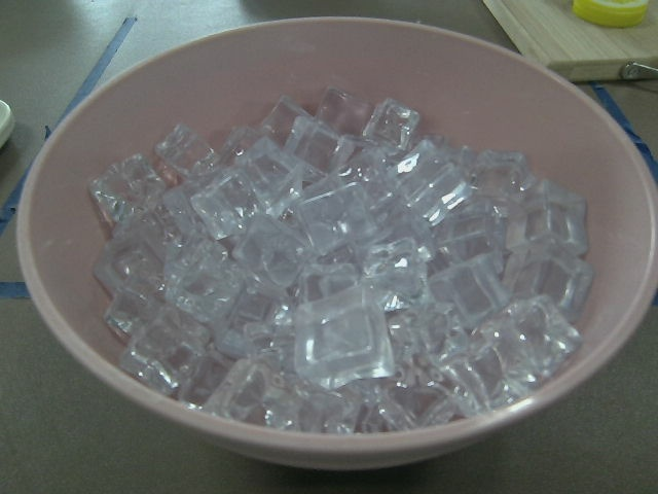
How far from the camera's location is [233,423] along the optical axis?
100mm

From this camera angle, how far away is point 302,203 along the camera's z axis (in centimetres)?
19.1

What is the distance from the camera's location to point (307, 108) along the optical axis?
24.5 cm

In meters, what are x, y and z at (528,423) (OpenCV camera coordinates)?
(0.082, 0.072, 0.197)

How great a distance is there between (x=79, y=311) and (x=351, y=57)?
0.170 metres

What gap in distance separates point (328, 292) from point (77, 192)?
9.6 centimetres

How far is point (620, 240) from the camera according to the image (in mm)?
156

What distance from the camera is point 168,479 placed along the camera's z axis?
18.3 centimetres

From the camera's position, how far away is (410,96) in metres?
0.238

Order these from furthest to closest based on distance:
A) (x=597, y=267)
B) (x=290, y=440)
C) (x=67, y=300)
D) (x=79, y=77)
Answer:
1. (x=79, y=77)
2. (x=597, y=267)
3. (x=67, y=300)
4. (x=290, y=440)

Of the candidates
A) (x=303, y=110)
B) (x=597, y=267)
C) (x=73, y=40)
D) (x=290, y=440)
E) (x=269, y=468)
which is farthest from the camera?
(x=73, y=40)

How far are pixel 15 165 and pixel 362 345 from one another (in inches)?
11.19

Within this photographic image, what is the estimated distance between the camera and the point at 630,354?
0.218 metres

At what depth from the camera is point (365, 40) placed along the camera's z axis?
231 mm

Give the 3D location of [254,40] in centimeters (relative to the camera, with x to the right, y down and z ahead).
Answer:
(-3.5, -9.8, 22.4)

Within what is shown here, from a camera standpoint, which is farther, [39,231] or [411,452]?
[39,231]

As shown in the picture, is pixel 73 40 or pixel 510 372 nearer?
pixel 510 372

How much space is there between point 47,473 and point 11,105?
0.292m

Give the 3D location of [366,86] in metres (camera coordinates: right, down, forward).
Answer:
(0.019, -0.082, 0.241)

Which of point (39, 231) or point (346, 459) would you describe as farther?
point (39, 231)

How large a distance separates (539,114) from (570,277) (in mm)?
78

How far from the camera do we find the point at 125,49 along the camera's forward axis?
41.5 centimetres

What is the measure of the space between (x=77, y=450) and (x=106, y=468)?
0.051ft
